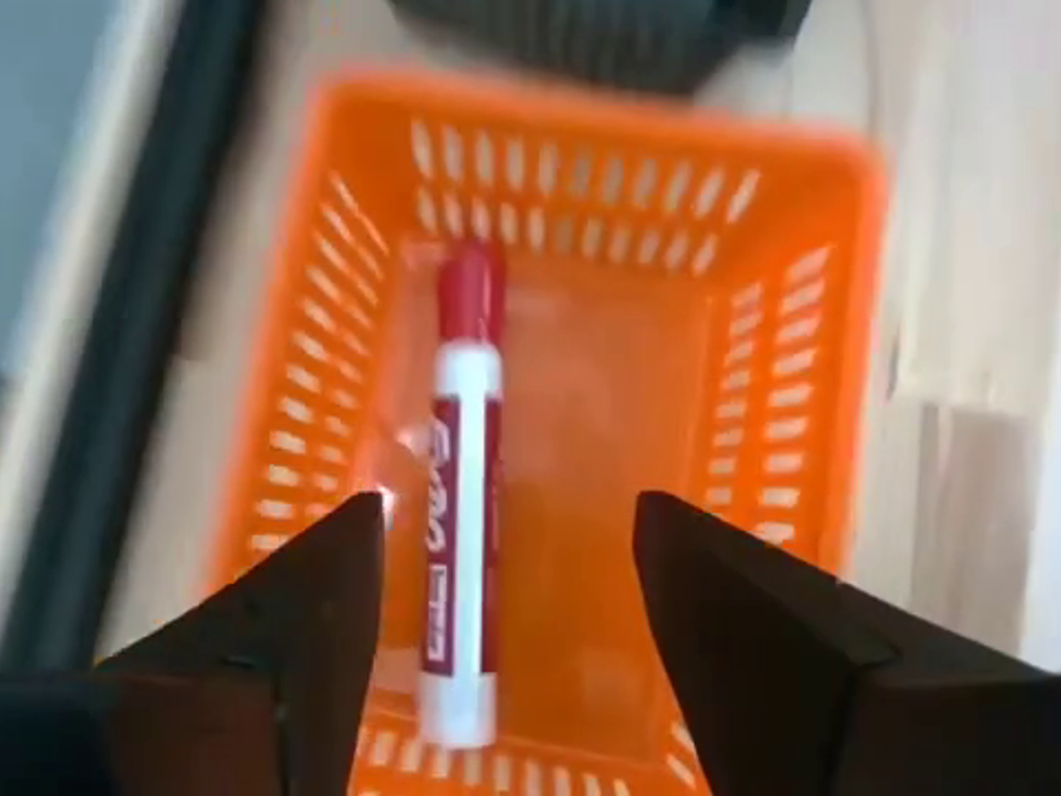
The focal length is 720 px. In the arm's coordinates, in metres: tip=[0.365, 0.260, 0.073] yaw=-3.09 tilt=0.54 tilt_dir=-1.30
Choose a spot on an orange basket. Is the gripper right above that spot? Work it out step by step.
Orange basket: at (779, 332)
Where the gripper would land: (530, 531)
Gap right in the image: about 0.055 m
Gap up in the image: about 0.042 m
Image right, in the arm's axes = (cos(yaw), sin(yaw)) = (cos(-3.09), sin(-3.09)) = (-0.999, -0.052)
Image up, in the arm's axes = (-sin(yaw), cos(yaw)) = (0.052, -0.999)
Move = gap right * image right + gap up * image up = 0.055 * (-0.999, -0.052) + 0.042 * (0.052, -0.999) = (-0.053, -0.045) m
New position = tip + move = (0.365, 0.260) + (-0.053, -0.045) = (0.312, 0.215) m
Distance to move = sqrt((-0.053)^2 + (-0.045)^2) = 0.070 m
Lined up (within 0.02 m)? 0.070 >= 0.02, so no
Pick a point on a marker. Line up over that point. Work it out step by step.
Marker: at (463, 463)
Where the gripper would land: (530, 531)
Gap right in the image: about -0.014 m
Gap up in the image: about 0.016 m
Image right, in the arm's axes = (cos(yaw), sin(yaw)) = (cos(-3.09), sin(-3.09)) = (-0.999, -0.052)
Image up, in the arm's axes = (-sin(yaw), cos(yaw)) = (0.052, -0.999)
Move = gap right * image right + gap up * image up = -0.014 * (-0.999, -0.052) + 0.016 * (0.052, -0.999) = (0.015, -0.015) m
New position = tip + move = (0.365, 0.260) + (0.015, -0.015) = (0.380, 0.245) m
Distance to move = sqrt(0.015^2 + (-0.015)^2) = 0.021 m
Lined up to begin with (within 0.02 m)? 0.021 >= 0.02, so no
